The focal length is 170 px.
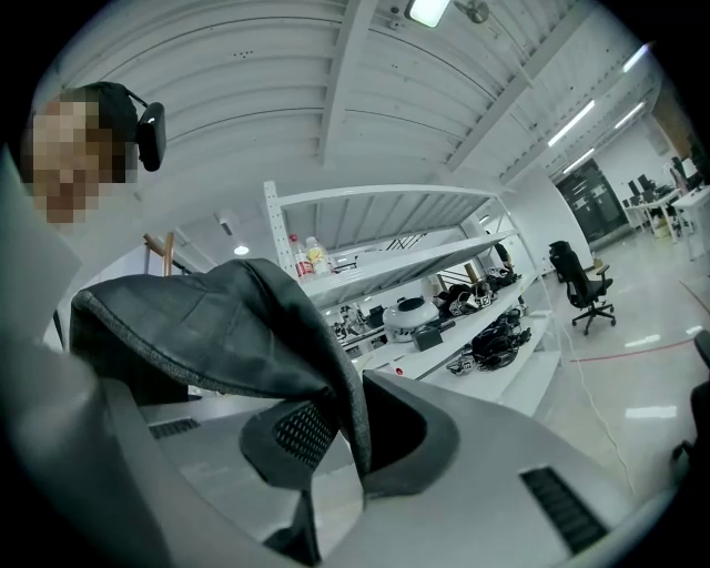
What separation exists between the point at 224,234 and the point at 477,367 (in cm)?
526.2

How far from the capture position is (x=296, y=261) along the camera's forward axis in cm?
59.7

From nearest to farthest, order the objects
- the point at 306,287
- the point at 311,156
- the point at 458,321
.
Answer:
the point at 306,287 < the point at 458,321 < the point at 311,156

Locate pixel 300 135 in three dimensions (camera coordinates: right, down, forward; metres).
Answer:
(-0.419, -1.132, 0.969)

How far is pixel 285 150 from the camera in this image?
104.0 cm

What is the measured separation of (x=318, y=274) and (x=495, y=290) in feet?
4.36

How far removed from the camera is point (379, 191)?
0.79 m

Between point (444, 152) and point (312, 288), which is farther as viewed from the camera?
point (444, 152)

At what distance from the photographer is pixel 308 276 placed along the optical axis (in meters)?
0.59

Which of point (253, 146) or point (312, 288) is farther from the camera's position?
point (253, 146)

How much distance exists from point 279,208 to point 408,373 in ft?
2.66

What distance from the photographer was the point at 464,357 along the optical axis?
95.8 centimetres

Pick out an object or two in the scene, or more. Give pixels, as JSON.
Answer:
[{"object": "dark cloth", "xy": [212, 323]}]

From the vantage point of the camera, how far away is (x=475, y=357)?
945 mm

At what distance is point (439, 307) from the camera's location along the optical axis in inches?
44.11

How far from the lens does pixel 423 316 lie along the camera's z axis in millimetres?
911

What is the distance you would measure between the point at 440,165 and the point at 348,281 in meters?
2.13

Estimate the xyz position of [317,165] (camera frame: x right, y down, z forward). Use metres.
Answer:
(-0.345, -1.094, 1.302)
